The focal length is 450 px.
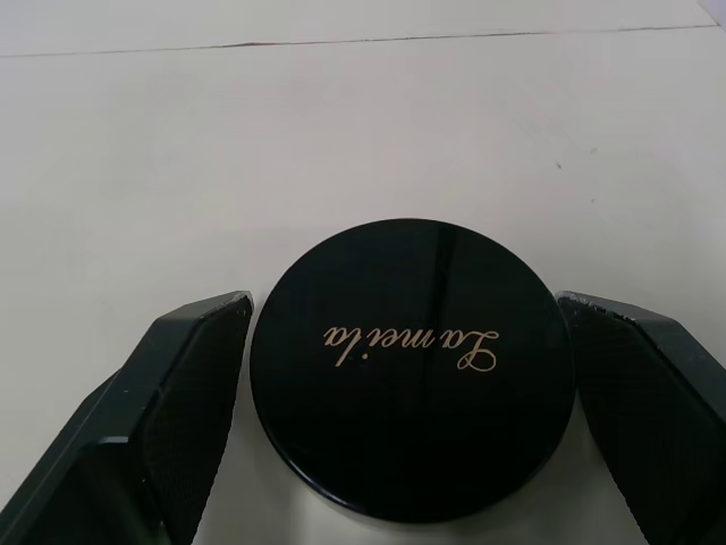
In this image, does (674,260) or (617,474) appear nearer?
(617,474)

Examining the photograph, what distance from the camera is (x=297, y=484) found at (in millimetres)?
84

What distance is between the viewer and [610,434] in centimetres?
7.3

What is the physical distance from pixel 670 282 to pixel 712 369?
0.183ft

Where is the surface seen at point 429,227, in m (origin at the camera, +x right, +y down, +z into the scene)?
(0.013, -0.008, 0.087)

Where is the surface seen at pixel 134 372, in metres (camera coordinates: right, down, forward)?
(-0.032, 0.015, 0.062)

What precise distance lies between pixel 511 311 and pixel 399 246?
0.080ft

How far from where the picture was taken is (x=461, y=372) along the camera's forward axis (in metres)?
0.078

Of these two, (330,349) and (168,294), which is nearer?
(330,349)

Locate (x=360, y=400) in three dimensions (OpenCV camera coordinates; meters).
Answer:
(0.000, 0.023, 0.076)

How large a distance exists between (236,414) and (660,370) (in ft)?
0.251

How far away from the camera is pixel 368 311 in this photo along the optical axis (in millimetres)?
85

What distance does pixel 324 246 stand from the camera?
8.7cm

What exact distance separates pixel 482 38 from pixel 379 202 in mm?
89

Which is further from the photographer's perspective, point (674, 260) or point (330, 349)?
point (674, 260)

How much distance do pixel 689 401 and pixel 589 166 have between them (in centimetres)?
8.9

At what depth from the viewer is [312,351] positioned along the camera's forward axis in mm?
82

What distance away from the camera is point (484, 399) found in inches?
2.98

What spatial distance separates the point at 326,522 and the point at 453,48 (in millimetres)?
157

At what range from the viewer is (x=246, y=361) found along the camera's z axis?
92mm

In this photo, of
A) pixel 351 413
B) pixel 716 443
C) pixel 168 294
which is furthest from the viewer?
pixel 168 294

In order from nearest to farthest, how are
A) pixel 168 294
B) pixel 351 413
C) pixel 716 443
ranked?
1. pixel 716 443
2. pixel 351 413
3. pixel 168 294

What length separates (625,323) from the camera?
0.236 feet
